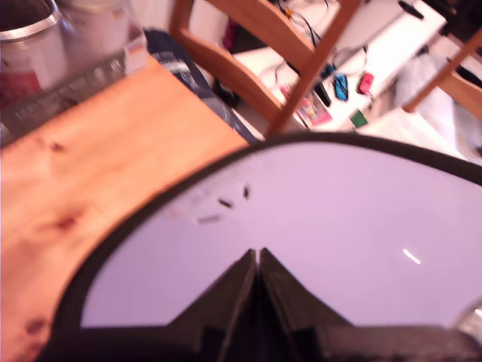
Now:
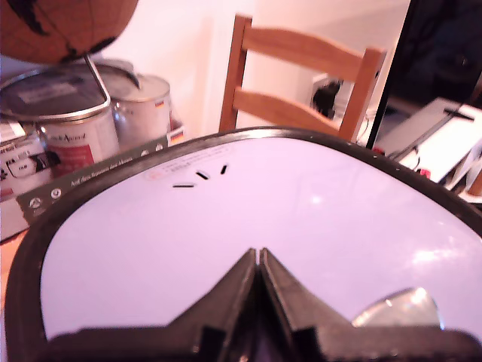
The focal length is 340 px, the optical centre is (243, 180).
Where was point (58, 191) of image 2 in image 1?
[0, 123]
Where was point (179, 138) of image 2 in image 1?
[139, 51]
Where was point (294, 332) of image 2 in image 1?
on the gripper
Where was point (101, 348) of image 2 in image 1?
on the gripper
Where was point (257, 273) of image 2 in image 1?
on the gripper
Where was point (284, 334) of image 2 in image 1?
on the gripper
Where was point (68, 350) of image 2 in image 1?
on the gripper
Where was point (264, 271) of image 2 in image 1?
on the gripper
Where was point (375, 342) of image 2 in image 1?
on the gripper
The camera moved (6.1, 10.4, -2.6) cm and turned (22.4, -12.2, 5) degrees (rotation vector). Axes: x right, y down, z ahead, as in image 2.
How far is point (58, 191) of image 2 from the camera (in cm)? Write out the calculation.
In image 1: (0, 123)
Lens distortion: small
Without the rotation = (0, 123) rotated by (-22.4, 12.2, -5) degrees = (95, 274)
Shift in y = 274 - 191 = 83 px
Pixels from centre = 274 - 180 = 94 px
Depth = (focal length * move down - pixels from centre * move ahead) / shift = (340 * 10.4 - 94 * (-2.6)) / 83 = (3536 - (-244.4)) / 83 = 3780.4 / 83 = 45.5 cm
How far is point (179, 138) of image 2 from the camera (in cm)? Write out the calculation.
In image 1: (139, 51)
Lens distortion: small
Without the rotation = (139, 51) rotated by (-22.4, 12.2, -5) degrees = (215, 198)
Shift in y = 198 - 138 = 60 px
Pixels from centre = 198 - 180 = 18 px
Depth = (focal length * move down - pixels from centre * move ahead) / shift = (340 * 10.4 - 18 * (-2.6)) / 60 = (3536 - (-46.8)) / 60 = 3582.8 / 60 = 59.7 cm
